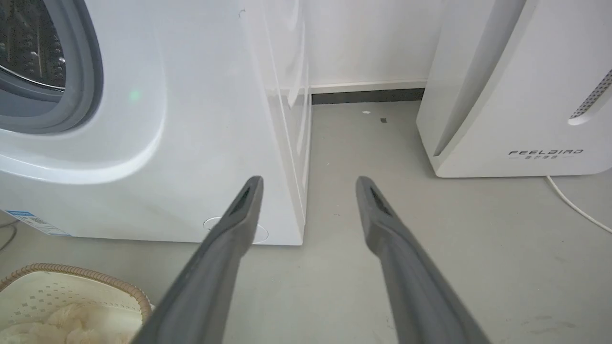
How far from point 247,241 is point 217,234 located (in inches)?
0.49

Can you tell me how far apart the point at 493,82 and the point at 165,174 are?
1.637ft

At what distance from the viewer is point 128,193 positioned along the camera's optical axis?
0.34 metres

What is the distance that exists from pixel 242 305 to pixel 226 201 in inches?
8.43

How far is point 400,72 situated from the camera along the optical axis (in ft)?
2.33

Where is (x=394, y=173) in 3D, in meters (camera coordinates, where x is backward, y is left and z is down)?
(-0.588, -0.226, 0.006)

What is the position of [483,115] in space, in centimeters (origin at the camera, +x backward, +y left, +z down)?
(-39.7, -30.9, -9.5)

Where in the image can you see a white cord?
[573,205]

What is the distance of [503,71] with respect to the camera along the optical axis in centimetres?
33.5

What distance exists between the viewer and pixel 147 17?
0.587 feet

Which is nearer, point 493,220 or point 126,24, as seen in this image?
point 126,24

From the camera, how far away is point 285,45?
302 mm

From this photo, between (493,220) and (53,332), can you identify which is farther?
(493,220)

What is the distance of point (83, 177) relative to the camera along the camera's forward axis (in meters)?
0.33

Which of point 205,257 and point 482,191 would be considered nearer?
point 205,257

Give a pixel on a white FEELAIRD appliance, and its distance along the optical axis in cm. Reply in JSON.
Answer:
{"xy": [520, 96], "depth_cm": 35.9}

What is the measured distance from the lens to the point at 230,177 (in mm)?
299

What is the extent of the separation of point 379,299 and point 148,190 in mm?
412

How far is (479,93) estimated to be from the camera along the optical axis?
0.41m
